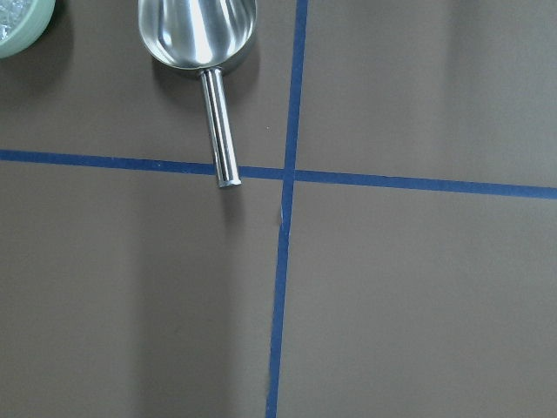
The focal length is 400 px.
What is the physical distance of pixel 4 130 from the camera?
0.37m

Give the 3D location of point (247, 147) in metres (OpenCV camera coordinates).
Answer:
(-0.029, -0.055, 0.365)

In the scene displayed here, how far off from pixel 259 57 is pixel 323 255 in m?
0.19

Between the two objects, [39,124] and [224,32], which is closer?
[224,32]

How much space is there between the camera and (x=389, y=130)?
362 millimetres

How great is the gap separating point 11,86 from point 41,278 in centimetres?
17.8

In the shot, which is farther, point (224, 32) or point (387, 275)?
point (387, 275)

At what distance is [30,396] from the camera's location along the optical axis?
1.228ft

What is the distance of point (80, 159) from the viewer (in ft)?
1.21

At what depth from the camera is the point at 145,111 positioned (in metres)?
0.37

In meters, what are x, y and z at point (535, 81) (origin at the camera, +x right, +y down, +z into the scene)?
(0.229, -0.113, 0.359)

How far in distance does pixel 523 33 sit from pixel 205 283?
1.194ft

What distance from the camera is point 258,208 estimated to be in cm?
36.6

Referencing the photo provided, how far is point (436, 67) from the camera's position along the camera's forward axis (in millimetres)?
360

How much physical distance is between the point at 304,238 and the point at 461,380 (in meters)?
0.19

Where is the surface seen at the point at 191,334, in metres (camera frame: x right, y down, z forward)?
(-0.081, 0.117, 0.370)

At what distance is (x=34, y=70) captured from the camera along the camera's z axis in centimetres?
36.7

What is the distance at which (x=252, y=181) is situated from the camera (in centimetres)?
36.6

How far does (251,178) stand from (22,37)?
0.711 ft

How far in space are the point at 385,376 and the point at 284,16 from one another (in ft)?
1.11
